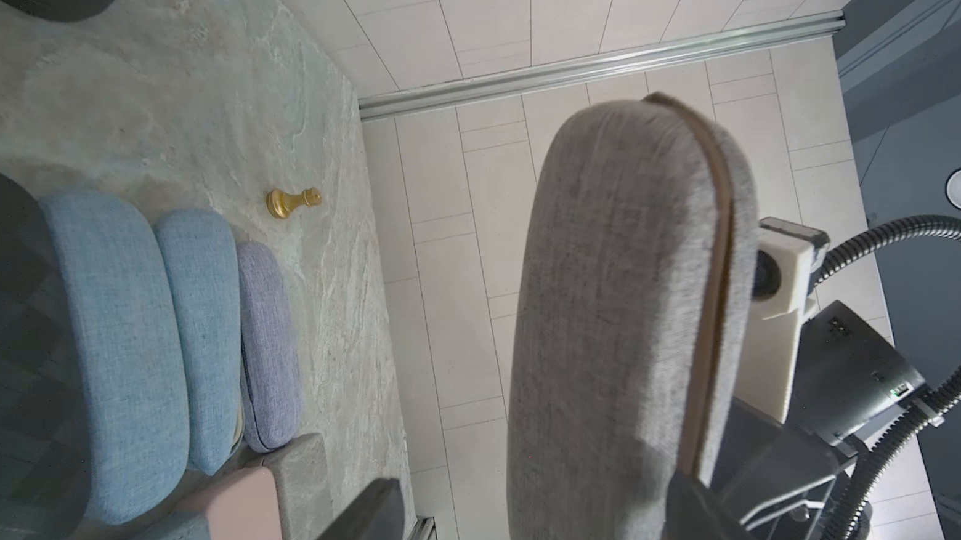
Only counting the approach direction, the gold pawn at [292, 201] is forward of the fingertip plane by 33.6cm.
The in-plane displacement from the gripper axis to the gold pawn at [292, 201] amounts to 24.9cm left and 5.6cm down.
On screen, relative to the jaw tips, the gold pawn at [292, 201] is higher.
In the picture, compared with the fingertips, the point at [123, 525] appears lower.
